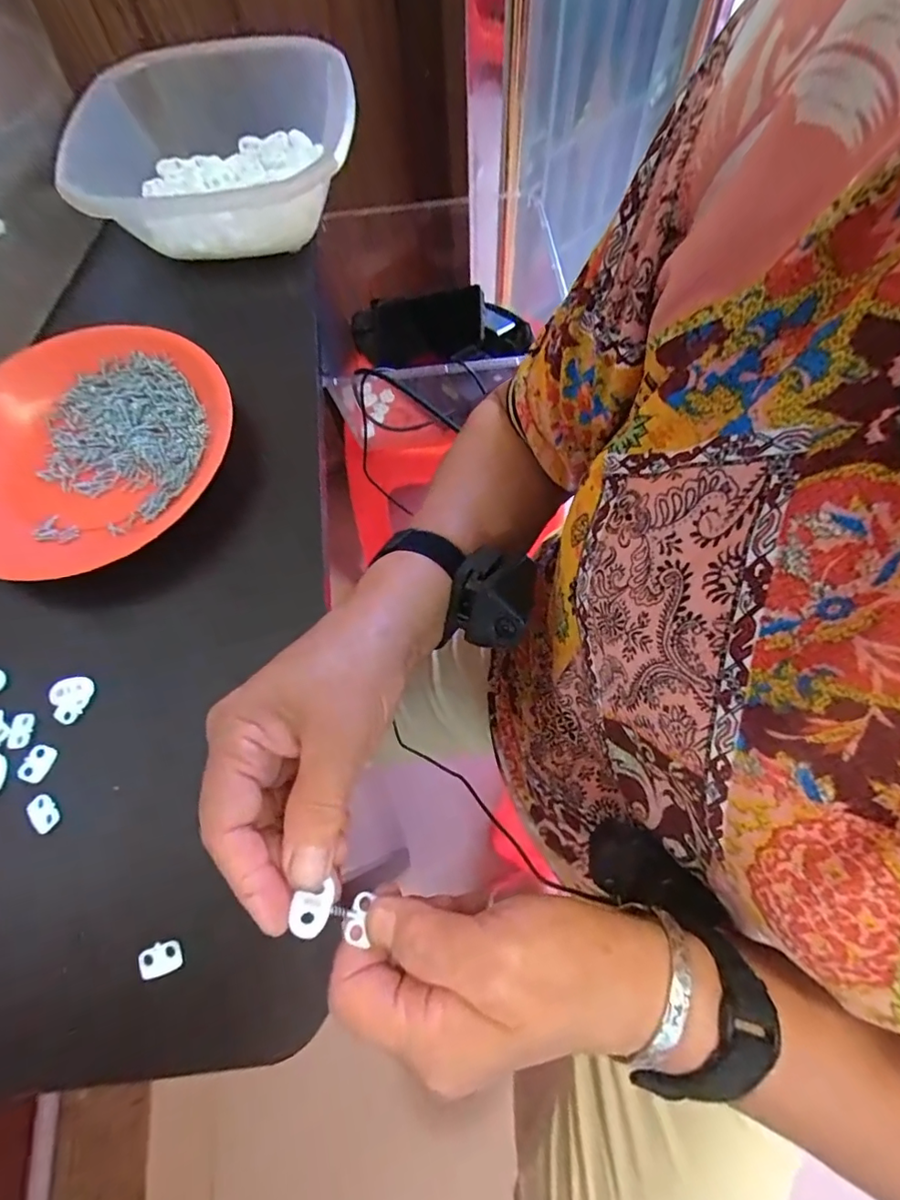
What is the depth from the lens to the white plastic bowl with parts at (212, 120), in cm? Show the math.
Opposite edges: (58, 144), (351, 144)
True size parallel to the image plane ~ 23.1 cm
Apparent size = 351 - 58 = 293 px
Focal length ~ 510 px
Depth = focal length * true size / apparent size = 510 * 23.1 / 293 = 40.2 cm
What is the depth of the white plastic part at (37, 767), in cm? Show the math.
Opposite edges: (48, 745), (25, 783)
True size parallel to the image plane ~ 2.4 cm
Apparent size = sqrt((48 - 25)**2 + (783 - 745)**2) = 44 px
Depth = focal length * true size / apparent size = 510 * 2.4 / 44 = 27.8 cm
